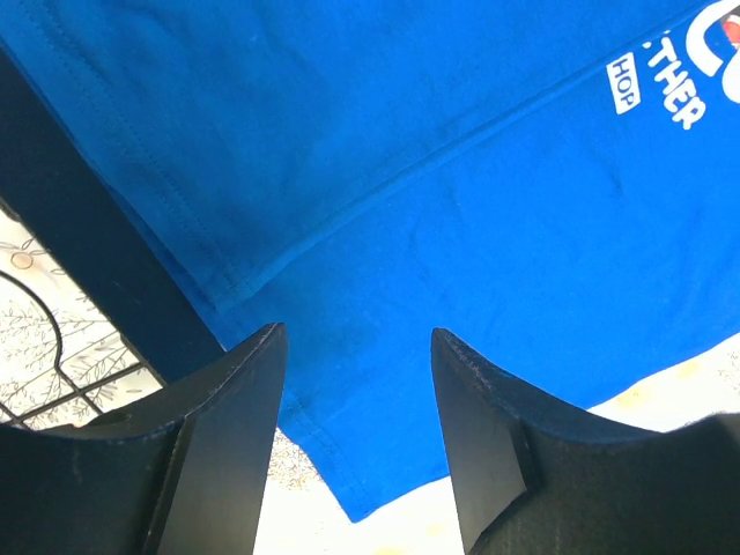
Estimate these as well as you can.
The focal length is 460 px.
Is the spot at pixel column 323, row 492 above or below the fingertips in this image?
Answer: below
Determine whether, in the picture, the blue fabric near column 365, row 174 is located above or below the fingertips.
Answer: above
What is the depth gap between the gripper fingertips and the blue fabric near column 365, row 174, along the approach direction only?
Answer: 8.8 centimetres
